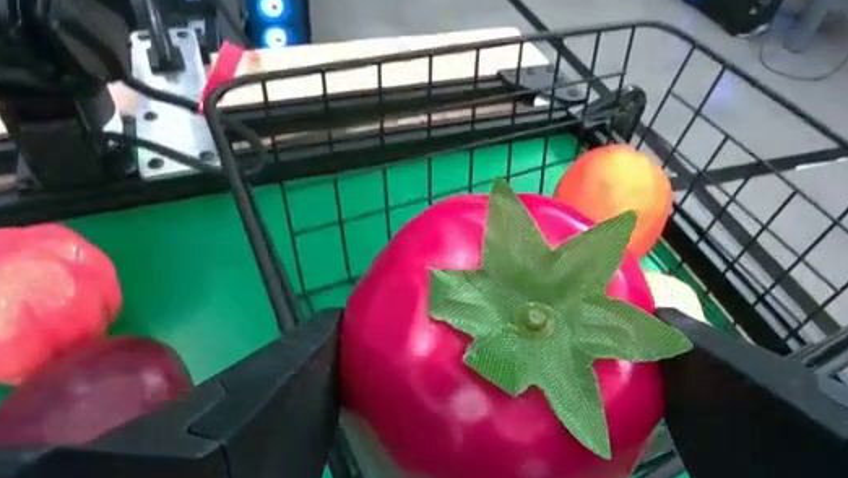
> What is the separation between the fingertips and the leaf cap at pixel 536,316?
Looks like 2.2 cm.
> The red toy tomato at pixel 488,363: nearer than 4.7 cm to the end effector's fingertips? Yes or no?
Yes
